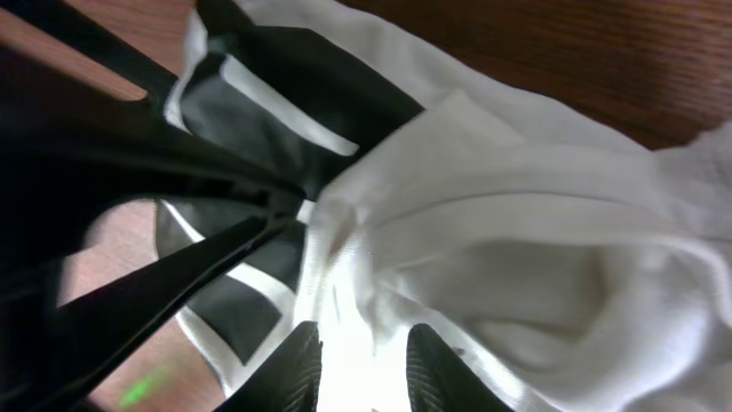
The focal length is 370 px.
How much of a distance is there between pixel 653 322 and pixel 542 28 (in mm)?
92

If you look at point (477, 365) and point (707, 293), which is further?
point (477, 365)

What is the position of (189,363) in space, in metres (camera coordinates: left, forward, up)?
(0.114, 0.242, -0.104)

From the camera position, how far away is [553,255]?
11.2cm

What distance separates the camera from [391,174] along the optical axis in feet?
0.41

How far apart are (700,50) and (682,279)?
6.2 cm

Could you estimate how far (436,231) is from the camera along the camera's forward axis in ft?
0.40

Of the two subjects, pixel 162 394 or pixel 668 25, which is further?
pixel 162 394

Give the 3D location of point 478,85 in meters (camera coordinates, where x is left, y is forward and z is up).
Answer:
(-0.037, 0.118, 0.038)

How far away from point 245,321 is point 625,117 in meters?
0.16

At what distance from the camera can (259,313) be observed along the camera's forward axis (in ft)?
0.54

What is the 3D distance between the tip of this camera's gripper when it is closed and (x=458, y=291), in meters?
0.04

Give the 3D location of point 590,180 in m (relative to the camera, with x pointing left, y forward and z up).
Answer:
(-0.067, 0.109, 0.007)

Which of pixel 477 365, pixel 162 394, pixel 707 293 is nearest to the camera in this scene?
pixel 707 293

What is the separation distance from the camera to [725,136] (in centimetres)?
10.1

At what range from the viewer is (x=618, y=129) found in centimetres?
11.1

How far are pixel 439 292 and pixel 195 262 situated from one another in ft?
0.25

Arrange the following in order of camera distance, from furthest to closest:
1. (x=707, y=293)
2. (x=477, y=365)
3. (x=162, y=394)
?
(x=162, y=394)
(x=477, y=365)
(x=707, y=293)

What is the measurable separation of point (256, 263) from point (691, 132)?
0.512 feet

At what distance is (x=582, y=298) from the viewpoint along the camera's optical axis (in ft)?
0.36

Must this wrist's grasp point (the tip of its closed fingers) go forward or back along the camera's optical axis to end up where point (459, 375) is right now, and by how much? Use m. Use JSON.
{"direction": "back", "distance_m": 0.030}

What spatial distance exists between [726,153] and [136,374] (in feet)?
1.16

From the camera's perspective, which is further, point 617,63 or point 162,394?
point 162,394

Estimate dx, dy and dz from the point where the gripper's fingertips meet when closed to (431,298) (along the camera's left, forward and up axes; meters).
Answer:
(-0.024, 0.031, 0.003)

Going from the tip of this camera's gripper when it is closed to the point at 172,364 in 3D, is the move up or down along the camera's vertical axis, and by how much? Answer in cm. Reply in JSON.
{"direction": "down", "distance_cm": 7.4}

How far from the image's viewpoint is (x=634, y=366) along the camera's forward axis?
0.344 feet

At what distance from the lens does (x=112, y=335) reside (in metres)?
0.08
